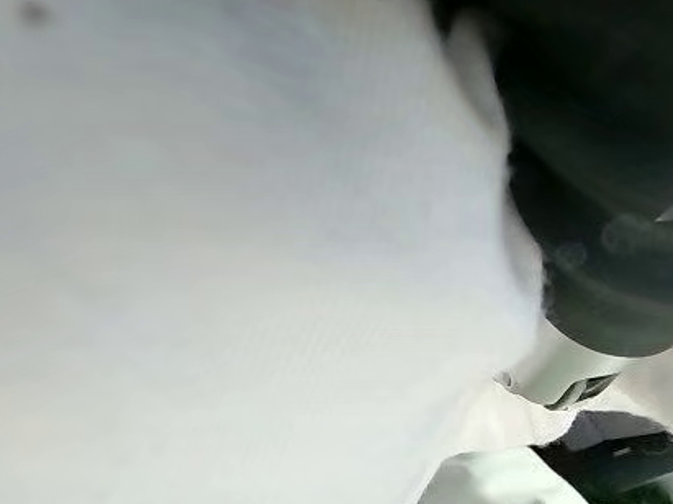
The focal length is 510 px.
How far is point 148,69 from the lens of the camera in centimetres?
4.5

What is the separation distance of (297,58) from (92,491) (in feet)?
0.13

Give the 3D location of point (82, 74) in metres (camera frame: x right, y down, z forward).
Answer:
(-0.018, -0.013, 0.042)

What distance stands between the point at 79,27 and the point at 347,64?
0.88 inches

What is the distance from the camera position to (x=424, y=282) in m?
0.06

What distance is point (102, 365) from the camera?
3.9 centimetres

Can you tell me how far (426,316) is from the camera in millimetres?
60

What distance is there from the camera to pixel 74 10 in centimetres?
4.9

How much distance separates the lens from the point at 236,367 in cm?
4.2

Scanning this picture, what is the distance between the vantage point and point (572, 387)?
0.07 meters

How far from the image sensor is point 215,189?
38 mm

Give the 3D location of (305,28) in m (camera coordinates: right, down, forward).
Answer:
(-0.002, -0.018, 0.046)

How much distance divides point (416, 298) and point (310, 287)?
0.02 m

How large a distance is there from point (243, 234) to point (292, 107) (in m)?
0.02

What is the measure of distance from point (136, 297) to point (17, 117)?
13 mm

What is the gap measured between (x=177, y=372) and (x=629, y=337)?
56 millimetres

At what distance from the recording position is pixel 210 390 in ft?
0.14

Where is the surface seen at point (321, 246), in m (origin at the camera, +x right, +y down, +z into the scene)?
(-0.001, 0.000, 0.043)
